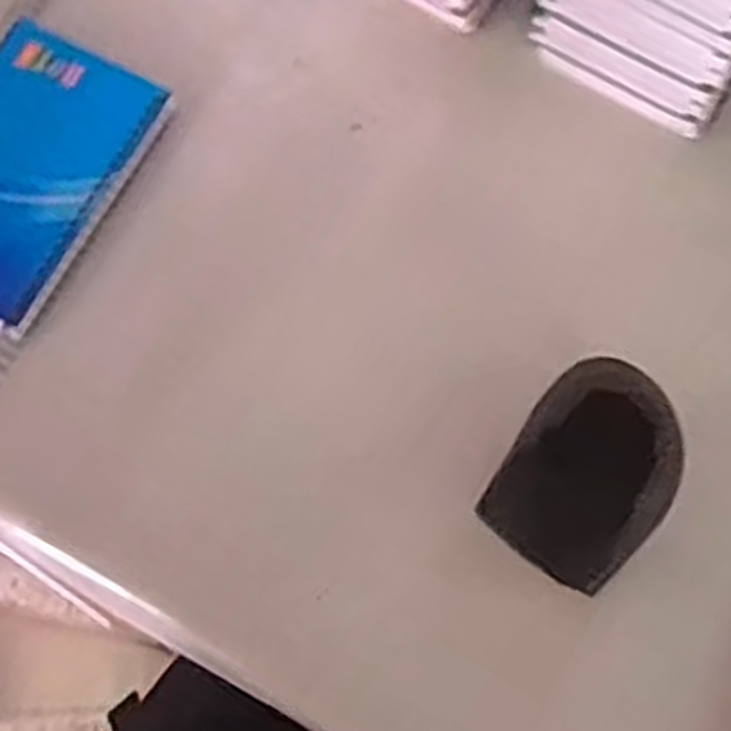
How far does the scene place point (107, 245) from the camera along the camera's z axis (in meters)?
0.48

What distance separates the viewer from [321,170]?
49.8 cm

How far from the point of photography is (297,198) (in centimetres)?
49.4

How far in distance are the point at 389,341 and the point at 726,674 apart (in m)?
0.19

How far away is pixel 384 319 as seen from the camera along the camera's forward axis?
47.7 centimetres

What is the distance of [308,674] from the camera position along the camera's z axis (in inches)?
16.83

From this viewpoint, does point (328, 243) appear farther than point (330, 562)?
Yes

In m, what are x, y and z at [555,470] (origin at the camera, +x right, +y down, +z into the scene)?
(0.075, 0.042, 0.429)

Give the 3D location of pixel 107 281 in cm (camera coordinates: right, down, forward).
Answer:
(-11.2, -3.6, 47.6)

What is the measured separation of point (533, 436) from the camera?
436mm

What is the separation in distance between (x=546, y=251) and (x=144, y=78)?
7.94 inches

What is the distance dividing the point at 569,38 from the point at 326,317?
166mm

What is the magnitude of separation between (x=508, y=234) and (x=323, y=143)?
0.09 m

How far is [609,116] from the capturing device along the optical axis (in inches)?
20.11

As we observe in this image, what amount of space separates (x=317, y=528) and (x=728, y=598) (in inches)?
6.62

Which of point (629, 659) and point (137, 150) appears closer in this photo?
point (629, 659)

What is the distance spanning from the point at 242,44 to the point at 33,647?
57.1cm

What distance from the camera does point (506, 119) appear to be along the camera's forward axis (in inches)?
20.16

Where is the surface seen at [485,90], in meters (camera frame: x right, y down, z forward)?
(0.055, -0.126, 0.516)

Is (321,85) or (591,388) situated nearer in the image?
(591,388)

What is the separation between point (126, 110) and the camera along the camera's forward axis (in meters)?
0.50
